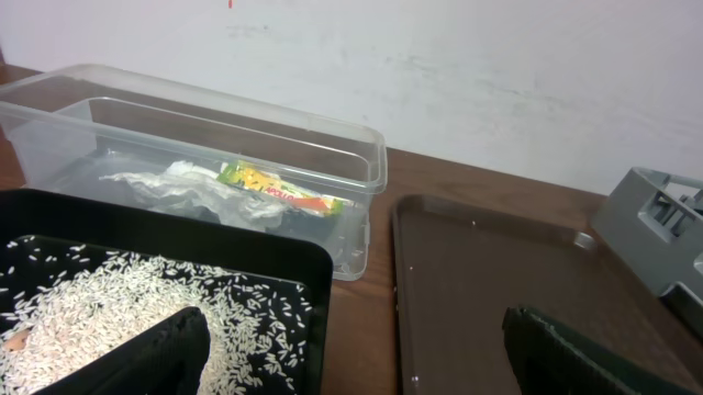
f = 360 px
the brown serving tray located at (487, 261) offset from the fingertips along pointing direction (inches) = 10.4
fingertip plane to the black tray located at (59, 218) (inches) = 7.2
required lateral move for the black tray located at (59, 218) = left
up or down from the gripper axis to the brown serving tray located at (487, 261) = down
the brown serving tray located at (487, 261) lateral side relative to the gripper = right
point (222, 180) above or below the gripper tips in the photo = above
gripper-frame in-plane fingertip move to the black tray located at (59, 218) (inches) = left 9.5, down 2.8
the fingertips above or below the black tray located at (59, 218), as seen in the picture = below
